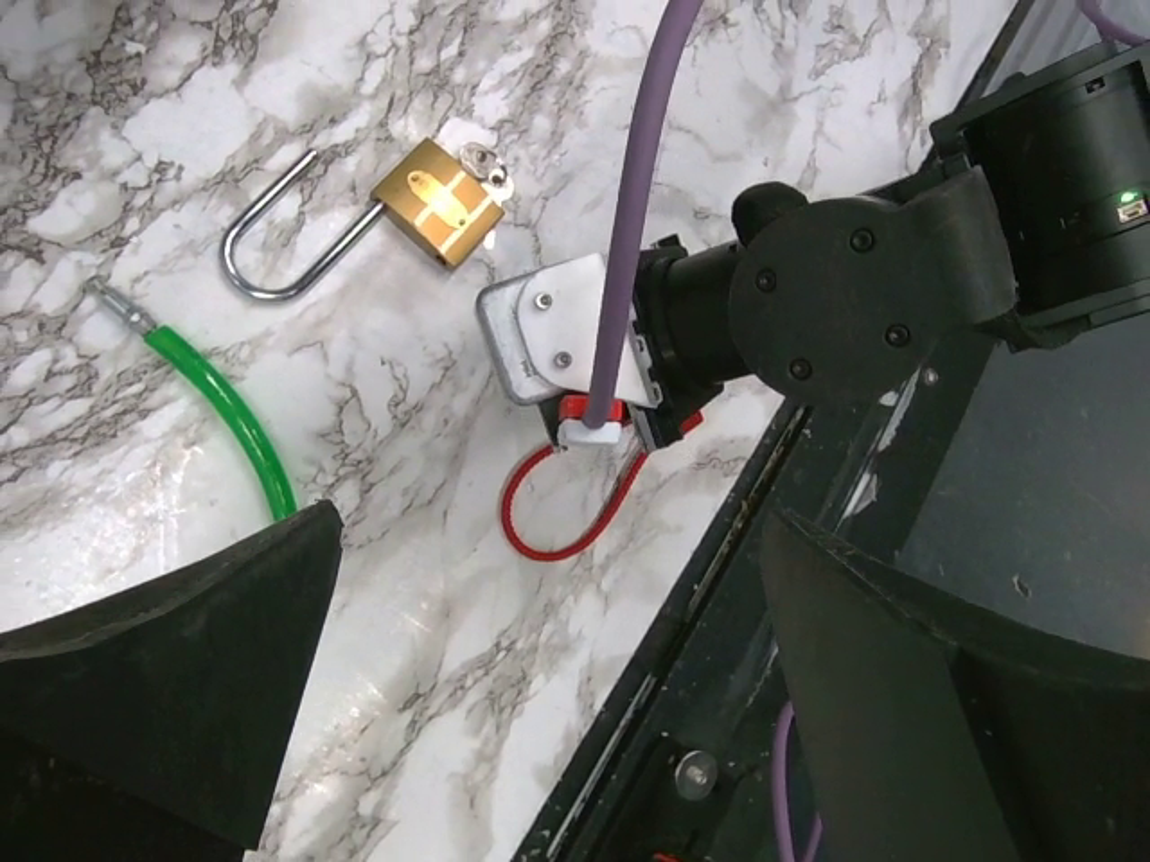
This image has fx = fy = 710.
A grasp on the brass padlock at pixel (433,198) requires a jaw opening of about 57 mm.
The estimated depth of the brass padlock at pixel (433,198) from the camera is 368 mm.
